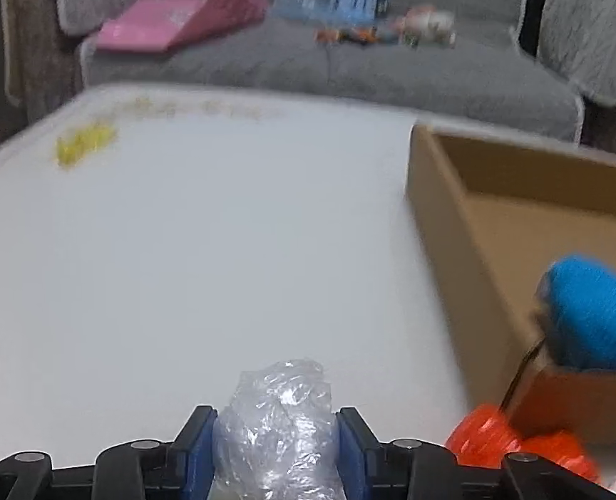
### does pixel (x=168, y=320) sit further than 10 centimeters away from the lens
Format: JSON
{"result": true}

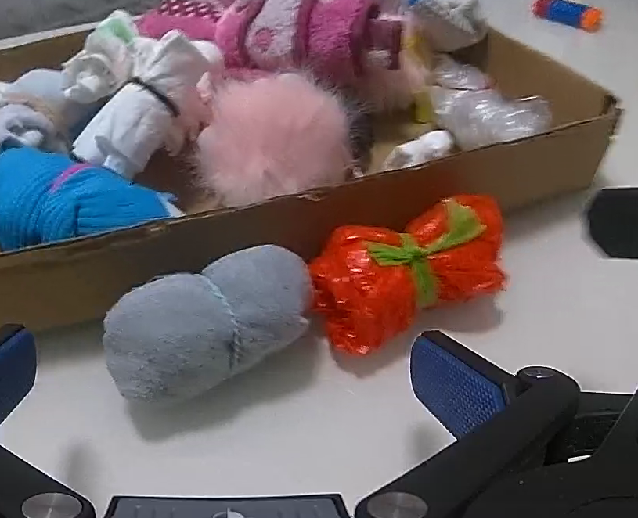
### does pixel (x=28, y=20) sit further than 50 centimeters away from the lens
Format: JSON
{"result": true}

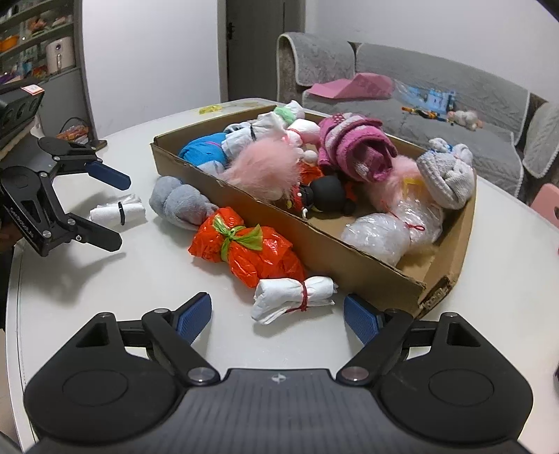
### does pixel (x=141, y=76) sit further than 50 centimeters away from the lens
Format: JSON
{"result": true}

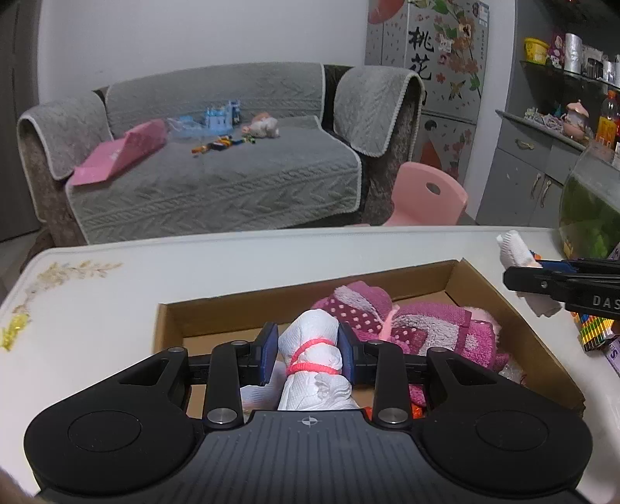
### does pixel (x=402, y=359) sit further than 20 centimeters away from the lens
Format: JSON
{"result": false}

